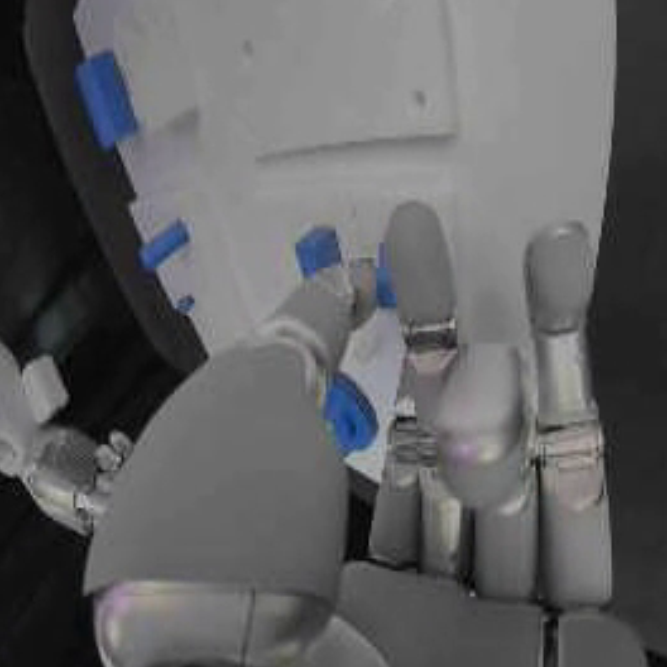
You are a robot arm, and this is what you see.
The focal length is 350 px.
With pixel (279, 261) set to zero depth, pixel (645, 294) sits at -0.112 m.
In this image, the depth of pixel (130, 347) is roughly 1.324 m.
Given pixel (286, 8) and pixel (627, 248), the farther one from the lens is pixel (286, 8).
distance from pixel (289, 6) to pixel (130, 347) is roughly 1.482 m
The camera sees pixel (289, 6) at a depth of 0.112 m.
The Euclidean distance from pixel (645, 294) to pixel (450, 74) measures 0.090 m.
